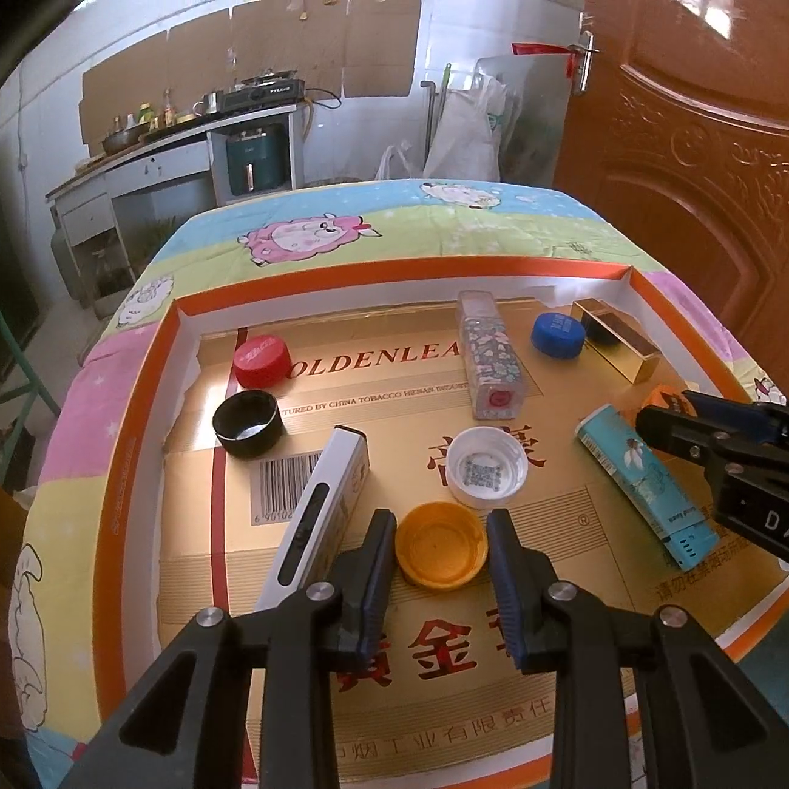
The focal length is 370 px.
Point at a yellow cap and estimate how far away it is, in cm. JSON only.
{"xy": [439, 541], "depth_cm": 12.2}
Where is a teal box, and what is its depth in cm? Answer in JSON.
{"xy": [682, 527], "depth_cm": 12.5}
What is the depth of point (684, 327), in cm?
19.2
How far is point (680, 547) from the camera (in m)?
0.122
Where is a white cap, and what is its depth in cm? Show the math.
Location: (486, 461)
Edge pixels: (446, 467), (527, 467)
Size in pixels = 527 - 446 = 81 px
Actual size ≈ 3.0 cm
Distance = focal length * actual size / size in pixels = 370 * 3.0 / 81 = 13.7 cm
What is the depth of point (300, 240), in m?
0.278
